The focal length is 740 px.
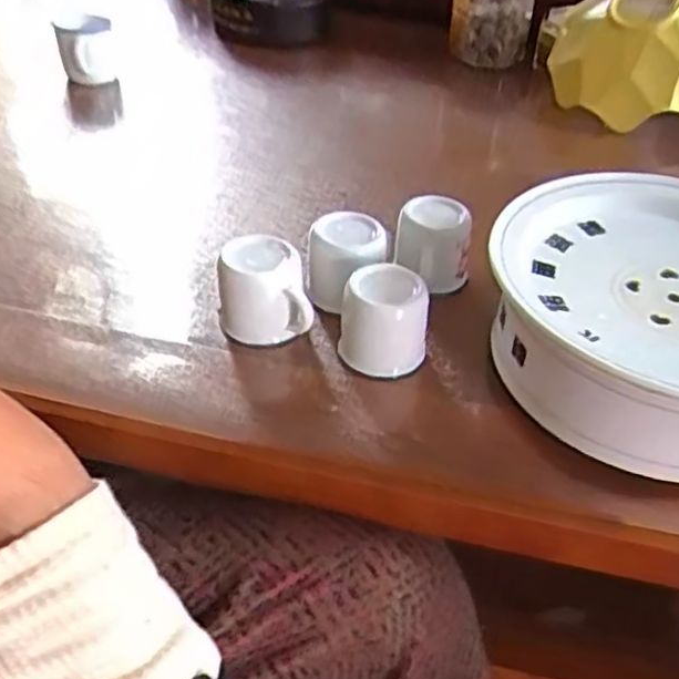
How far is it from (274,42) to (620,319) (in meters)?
0.675

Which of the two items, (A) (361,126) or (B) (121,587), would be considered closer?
(B) (121,587)

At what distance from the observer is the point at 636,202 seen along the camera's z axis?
505 mm

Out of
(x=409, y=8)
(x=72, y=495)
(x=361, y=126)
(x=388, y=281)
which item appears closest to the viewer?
(x=72, y=495)

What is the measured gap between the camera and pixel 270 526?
0.405m

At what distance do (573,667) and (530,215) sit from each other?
331mm

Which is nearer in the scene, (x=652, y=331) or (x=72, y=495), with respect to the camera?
(x=72, y=495)

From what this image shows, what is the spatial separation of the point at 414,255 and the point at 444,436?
14.4cm

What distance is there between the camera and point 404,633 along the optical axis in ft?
1.297

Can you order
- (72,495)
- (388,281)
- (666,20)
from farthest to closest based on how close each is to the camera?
1. (666,20)
2. (388,281)
3. (72,495)

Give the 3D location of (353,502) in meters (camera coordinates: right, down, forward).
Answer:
(0.008, 0.091, 0.407)

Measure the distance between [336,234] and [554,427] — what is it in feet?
0.626

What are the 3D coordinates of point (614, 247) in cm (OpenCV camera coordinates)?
(17.9, -6.0, 47.4)

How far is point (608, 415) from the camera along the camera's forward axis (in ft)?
1.217

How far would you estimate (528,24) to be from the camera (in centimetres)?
89.7

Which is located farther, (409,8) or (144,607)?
(409,8)

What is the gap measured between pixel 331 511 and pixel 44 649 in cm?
17.9

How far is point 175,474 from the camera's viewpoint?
0.425m

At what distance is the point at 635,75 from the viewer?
743 mm

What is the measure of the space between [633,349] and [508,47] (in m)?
0.592

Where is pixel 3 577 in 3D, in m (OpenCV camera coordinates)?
(-0.115, 0.083, 0.261)

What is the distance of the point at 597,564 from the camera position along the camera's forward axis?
1.251ft

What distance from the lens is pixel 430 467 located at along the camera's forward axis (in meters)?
0.405
